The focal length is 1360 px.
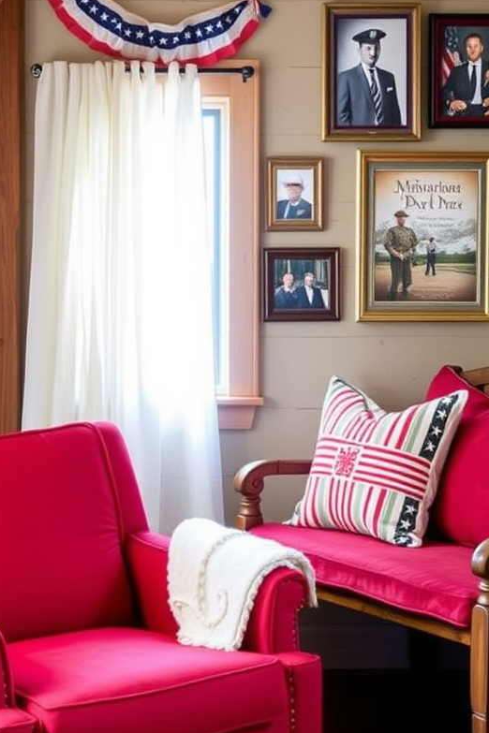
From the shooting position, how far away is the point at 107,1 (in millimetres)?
4548

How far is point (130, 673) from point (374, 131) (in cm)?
227

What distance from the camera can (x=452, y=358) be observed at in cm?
470

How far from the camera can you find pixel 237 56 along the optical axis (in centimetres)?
464

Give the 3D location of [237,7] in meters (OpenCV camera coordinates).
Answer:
(-0.02, -1.22, 4.57)

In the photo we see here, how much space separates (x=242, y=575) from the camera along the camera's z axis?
3279mm

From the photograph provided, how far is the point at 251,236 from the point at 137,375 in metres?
0.62

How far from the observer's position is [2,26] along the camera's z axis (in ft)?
14.9

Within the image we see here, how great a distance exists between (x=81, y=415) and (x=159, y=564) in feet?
3.84

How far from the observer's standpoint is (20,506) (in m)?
3.43

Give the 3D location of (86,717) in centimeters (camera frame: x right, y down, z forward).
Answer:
(-33, 73, 287)

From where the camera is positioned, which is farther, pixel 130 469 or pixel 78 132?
pixel 78 132

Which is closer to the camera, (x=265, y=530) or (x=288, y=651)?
(x=288, y=651)

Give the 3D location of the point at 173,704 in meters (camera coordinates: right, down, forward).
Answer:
(-0.15, 0.73, 2.99)

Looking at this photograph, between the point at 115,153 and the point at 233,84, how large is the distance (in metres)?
0.47

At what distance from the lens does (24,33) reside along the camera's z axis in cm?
459

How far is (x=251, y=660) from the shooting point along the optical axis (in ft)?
10.4

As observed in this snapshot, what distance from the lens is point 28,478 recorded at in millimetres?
3474

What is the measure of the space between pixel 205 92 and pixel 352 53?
52 cm

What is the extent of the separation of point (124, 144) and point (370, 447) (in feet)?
4.44

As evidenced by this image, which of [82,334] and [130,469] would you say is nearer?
[130,469]
